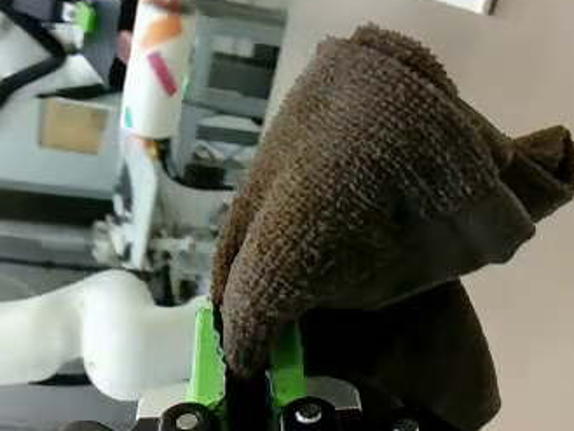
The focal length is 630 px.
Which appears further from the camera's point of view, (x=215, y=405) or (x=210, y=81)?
(x=210, y=81)

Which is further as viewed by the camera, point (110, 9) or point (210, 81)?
point (210, 81)

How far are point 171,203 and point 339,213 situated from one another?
7.491ft

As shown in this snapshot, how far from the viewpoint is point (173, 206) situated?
2362mm

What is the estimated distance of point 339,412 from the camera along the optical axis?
0.104 metres

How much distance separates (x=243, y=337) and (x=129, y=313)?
2.249ft

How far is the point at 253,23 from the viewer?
231.6 cm

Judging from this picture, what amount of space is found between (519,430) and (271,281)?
14.46 inches

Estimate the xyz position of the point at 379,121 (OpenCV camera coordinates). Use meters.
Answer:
(0.017, -0.017, 0.115)

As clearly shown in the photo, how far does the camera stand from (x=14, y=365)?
748mm

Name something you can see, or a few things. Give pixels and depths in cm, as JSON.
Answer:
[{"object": "cloth", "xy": [365, 192], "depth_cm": 11.5}]

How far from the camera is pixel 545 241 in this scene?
0.411 metres

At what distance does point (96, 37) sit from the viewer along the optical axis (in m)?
0.550

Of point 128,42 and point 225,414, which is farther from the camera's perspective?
point 128,42

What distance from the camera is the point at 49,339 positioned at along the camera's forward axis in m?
0.764

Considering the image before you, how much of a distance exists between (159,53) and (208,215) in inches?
78.52

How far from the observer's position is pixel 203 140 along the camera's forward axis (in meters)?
2.315

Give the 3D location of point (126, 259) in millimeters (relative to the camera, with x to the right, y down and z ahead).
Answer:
(-627, 177, 2457)
